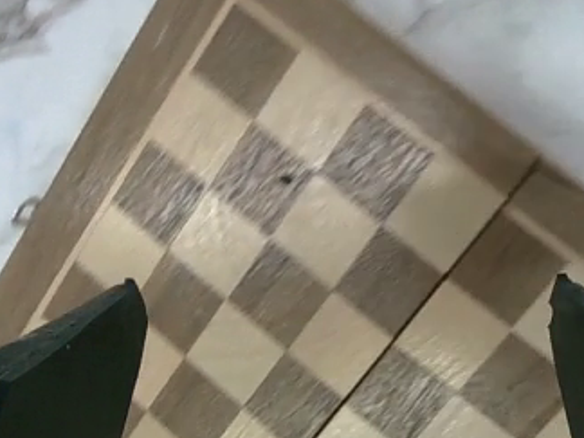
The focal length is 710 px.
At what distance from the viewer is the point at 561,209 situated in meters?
0.223

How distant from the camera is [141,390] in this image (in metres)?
0.293

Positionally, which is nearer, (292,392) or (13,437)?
(13,437)

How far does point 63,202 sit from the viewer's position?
0.292 metres

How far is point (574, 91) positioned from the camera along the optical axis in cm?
23.9

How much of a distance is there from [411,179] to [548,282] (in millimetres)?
57

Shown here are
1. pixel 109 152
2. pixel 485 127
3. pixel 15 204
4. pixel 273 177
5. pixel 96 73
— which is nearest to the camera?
pixel 485 127

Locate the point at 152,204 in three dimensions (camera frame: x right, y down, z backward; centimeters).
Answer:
(-5.2, -0.6, -27.7)

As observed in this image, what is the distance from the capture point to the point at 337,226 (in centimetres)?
25.1

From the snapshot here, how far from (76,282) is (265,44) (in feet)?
0.408

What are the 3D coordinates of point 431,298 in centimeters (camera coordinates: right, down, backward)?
(4.9, 2.8, -24.3)

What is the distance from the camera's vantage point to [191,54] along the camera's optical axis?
0.262 m

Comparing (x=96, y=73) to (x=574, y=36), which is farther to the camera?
(x=96, y=73)

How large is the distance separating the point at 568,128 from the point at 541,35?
0.113 feet

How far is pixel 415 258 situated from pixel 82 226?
0.134 meters

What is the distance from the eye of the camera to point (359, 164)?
24.5cm

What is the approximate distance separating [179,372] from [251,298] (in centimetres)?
4.5

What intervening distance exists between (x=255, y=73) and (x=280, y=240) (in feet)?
0.199

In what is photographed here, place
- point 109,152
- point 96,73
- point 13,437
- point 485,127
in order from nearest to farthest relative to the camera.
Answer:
point 13,437 → point 485,127 → point 109,152 → point 96,73

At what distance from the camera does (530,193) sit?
226 mm

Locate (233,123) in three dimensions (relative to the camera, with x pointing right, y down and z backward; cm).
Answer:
(-2.1, -3.5, -26.0)

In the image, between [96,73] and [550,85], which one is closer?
[550,85]

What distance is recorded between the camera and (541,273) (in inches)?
8.99
